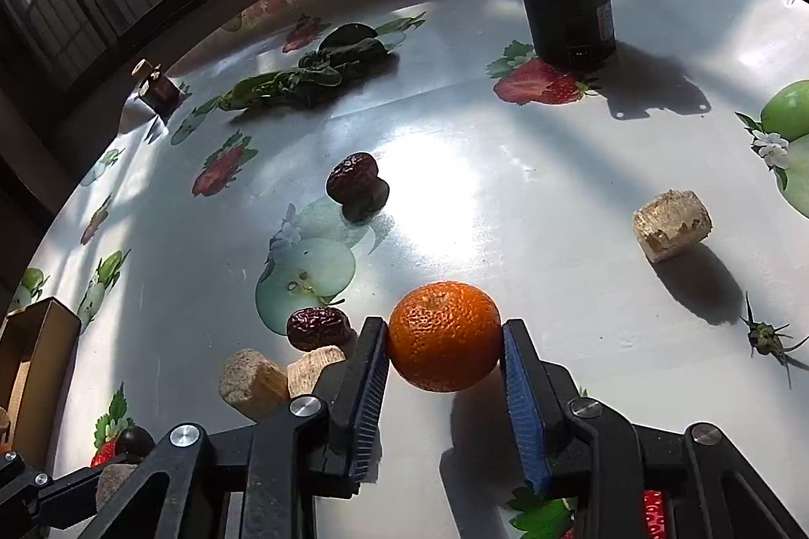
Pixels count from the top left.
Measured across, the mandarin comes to 3.2 centimetres.
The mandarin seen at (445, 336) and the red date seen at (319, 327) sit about 7.0 centimetres from each other.
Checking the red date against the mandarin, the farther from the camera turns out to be the red date.
